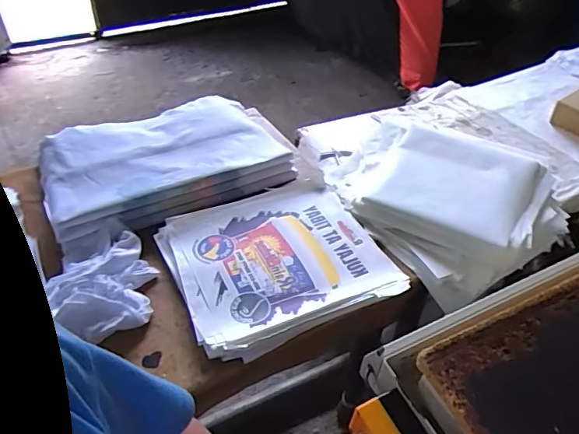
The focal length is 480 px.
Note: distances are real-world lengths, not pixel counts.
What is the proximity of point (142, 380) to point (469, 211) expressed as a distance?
0.881m

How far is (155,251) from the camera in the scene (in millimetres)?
992

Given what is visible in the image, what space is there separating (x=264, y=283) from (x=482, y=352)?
42.0cm

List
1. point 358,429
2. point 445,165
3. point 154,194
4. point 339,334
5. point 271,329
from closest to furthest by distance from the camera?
1. point 358,429
2. point 271,329
3. point 339,334
4. point 154,194
5. point 445,165

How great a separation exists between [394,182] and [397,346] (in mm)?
519

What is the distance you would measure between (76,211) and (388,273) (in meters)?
0.657

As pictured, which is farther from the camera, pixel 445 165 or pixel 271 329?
pixel 445 165

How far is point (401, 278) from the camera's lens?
0.924m

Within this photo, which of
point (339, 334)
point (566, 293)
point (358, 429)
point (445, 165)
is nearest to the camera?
point (358, 429)

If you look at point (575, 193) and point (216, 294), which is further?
point (575, 193)

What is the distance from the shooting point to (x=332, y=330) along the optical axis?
90.2 centimetres

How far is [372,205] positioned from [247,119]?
457 millimetres

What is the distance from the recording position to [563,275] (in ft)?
2.391

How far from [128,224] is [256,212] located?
0.275m

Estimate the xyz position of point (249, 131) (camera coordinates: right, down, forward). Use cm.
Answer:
(-10.4, -22.1, 123.3)

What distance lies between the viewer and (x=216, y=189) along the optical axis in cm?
109.7

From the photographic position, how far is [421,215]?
1041 millimetres

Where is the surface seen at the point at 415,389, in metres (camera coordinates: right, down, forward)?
(0.181, 0.248, 0.684)

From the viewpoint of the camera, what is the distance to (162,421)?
1.170 feet

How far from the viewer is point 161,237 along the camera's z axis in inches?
39.47

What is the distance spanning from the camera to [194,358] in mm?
828

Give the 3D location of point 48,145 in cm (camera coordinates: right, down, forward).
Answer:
(-58.1, -17.4, 114.7)
